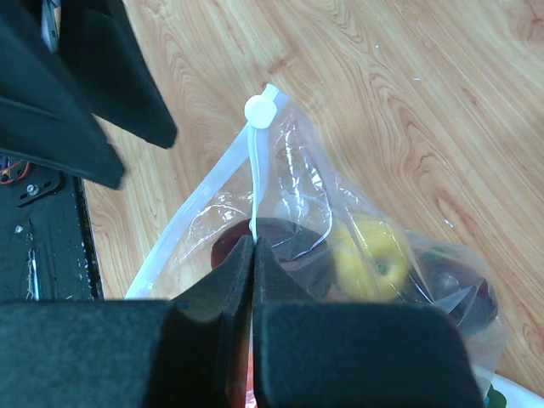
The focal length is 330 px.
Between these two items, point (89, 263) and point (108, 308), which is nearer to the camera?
point (108, 308)

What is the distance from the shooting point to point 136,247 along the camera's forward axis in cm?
36.8

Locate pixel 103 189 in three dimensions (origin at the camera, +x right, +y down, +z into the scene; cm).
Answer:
(-20.4, -1.5, 40.4)

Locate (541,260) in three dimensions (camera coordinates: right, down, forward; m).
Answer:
(0.233, 0.050, 0.281)

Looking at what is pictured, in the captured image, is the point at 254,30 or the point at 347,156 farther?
the point at 254,30

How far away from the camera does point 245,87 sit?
1.348ft

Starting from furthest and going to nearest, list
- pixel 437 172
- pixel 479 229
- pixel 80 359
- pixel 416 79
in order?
pixel 416 79
pixel 437 172
pixel 479 229
pixel 80 359

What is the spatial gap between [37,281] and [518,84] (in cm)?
56.7

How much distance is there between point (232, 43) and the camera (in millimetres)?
439

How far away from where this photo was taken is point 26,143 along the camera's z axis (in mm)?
141

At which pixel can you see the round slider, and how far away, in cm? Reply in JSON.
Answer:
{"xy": [257, 111], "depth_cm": 16.1}

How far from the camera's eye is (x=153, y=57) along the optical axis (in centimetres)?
46.3

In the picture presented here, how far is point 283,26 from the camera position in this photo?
431mm

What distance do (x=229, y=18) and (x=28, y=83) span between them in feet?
1.287

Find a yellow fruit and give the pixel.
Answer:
(365, 256)

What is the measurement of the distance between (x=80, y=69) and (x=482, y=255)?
33.6 centimetres

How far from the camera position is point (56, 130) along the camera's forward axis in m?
0.138

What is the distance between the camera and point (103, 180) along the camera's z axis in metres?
0.148

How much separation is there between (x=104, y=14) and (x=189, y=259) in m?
0.245
